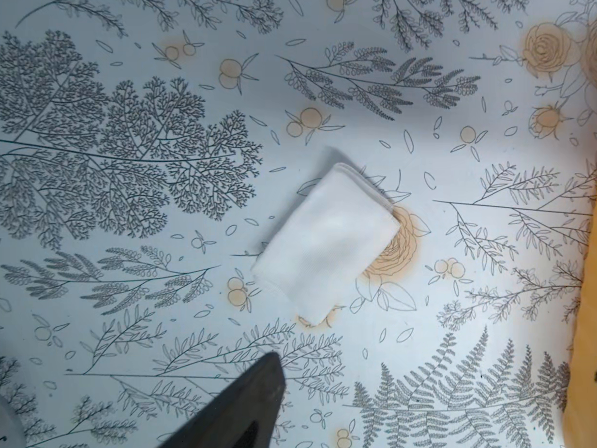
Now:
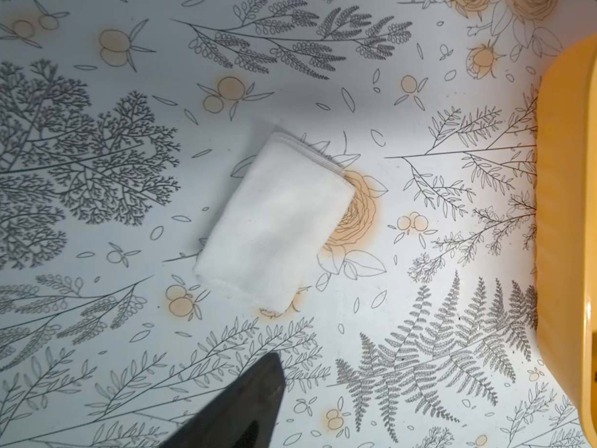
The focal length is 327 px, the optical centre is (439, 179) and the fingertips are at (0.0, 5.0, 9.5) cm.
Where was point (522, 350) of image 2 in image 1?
[545, 430]
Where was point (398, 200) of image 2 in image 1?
[439, 243]
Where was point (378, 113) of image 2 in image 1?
[433, 157]
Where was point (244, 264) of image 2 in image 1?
[293, 272]
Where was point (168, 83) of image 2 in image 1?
[263, 106]
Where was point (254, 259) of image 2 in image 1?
[301, 270]
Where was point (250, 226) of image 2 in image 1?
[303, 241]
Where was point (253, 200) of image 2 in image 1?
[310, 218]
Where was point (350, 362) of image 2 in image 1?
[368, 388]
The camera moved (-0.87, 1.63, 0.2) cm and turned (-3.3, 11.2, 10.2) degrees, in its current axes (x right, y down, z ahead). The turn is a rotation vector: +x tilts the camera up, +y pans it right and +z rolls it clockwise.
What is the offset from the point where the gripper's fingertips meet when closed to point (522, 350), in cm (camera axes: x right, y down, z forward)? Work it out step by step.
Match in image 1: (545, 430)
Lens distortion: small, but non-square pixels can throw off triangulation
Estimated depth ≈ 23.7 cm
Right of the camera ≈ 6.0 cm
Down from the camera ≈ 11.6 cm
Offset = (right, down, depth) - fingertips = (6.0, 11.6, 23.7) - (0.0, 5.0, 9.5) = (6.0, 6.6, 14.2) cm
Between the fingers? no
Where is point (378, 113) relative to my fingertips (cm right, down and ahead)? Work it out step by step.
Match in image 1: (433, 157)
Lens distortion: small, but non-square pixels can throw off triangulation
Estimated depth ≈ 18.5 cm
Right of the camera ≈ -3.5 cm
Down from the camera ≈ -3.5 cm
Offset = (right, down, depth) - fingertips = (-3.5, -3.5, 18.5) - (0.0, 5.0, 9.5) = (-3.5, -8.5, 9.0) cm
Between the fingers? no
